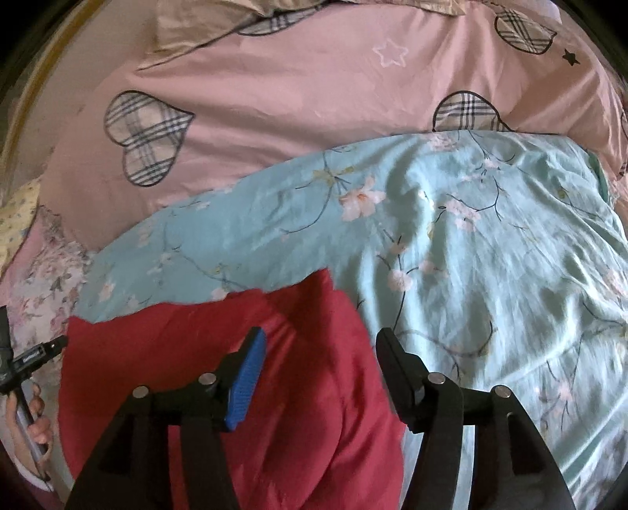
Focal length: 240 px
Which one is closer up, the red padded coat near (x=190, y=346) or pixel (x=284, y=175)?
(A) pixel (x=284, y=175)
(B) the red padded coat near (x=190, y=346)
B
From this vantage point, how far off is pixel (x=223, y=105)?
(A) 68.3 in
(B) 37.8 in
(C) 20.9 in
(D) 11.6 in
D
What distance separates the red padded coat near (x=190, y=346) from pixel (x=335, y=379)?
(A) 4.3 in
(B) 8.9 in
(C) 6.2 in
(D) 12.8 in
A
Pixel (x=335, y=379): more than 11 in from the lens or not?
(A) No
(B) Yes
A
Estimate how far from the lens pixel (x=417, y=322) is.
(A) 16.1 in
(B) 8.2 in
B
